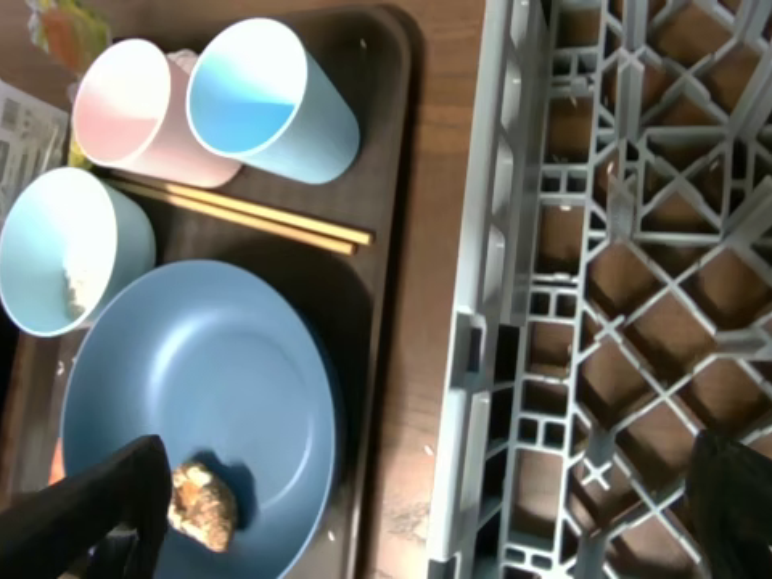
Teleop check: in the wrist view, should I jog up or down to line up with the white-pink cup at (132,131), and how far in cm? Estimate: 2.2 cm up.
